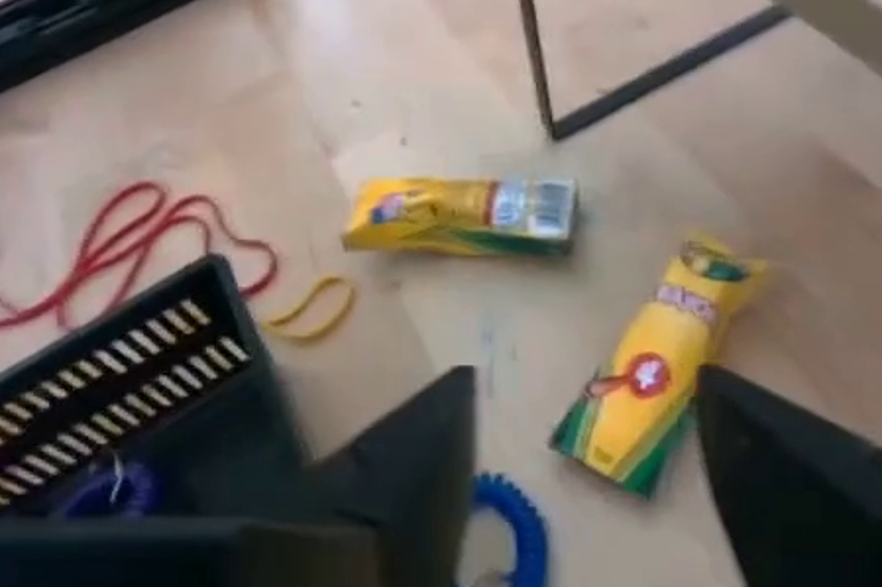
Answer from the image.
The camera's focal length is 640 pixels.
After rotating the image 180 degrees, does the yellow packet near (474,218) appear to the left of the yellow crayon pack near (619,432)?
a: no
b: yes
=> a
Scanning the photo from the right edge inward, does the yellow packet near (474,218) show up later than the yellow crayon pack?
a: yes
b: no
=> a
